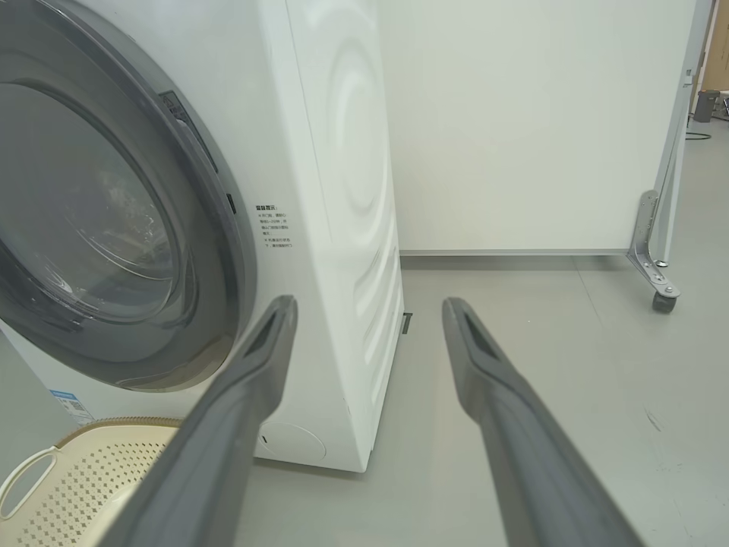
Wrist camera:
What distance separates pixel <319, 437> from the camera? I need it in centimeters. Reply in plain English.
Around 52.7 cm.

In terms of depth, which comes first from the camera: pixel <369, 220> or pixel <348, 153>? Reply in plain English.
Pixel <348, 153> is the nearer one.

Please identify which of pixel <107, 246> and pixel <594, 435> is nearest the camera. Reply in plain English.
Closer: pixel <107, 246>

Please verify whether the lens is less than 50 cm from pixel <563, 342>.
no

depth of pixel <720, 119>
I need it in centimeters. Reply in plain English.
Depth: 209.5 cm.

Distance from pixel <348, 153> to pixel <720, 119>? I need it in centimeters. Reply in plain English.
About 271.7 cm apart.

